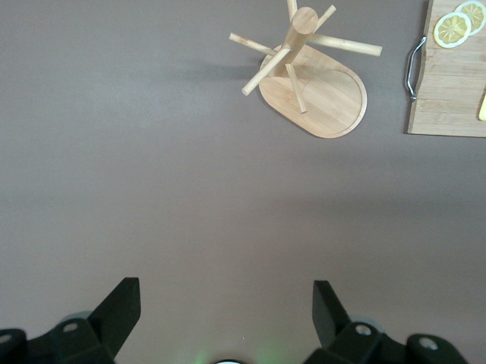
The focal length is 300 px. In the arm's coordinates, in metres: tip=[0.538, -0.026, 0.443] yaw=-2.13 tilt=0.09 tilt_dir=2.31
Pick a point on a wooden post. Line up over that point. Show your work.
Wooden post: at (304, 20)
Spot straight below the gripper: (245, 177)
Offset right in the picture ≈ 0.066 m
Offset up in the picture ≈ 0.194 m
Picture right, in the arm's axes = (cos(yaw), sin(yaw)) = (cos(-2.13), sin(-2.13)) = (-0.531, -0.848)
Picture up, in the arm's axes = (-sin(yaw), cos(yaw)) = (0.848, -0.531)
Move = offset right · picture right + offset up · picture up = 0.066 · (-0.531, -0.848) + 0.194 · (0.848, -0.531) = (0.129, -0.159) m
Goal = tip + move = (0.538, -0.026) + (0.129, -0.159) = (0.667, -0.185) m
Distance to move = √(0.129² + (-0.159)²) = 0.205 m
Lined up before moving (within 0.02 m)? 0.205 ≥ 0.02, so no
